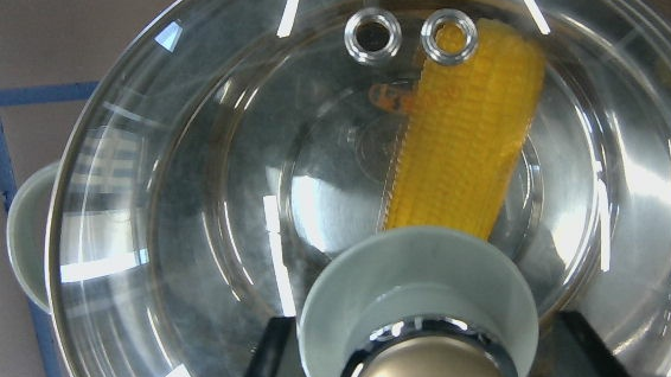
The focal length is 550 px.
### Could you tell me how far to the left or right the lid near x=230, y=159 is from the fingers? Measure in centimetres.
left: 7.7

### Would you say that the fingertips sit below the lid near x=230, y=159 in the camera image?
yes

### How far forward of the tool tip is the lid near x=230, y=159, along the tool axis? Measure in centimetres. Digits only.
7.9

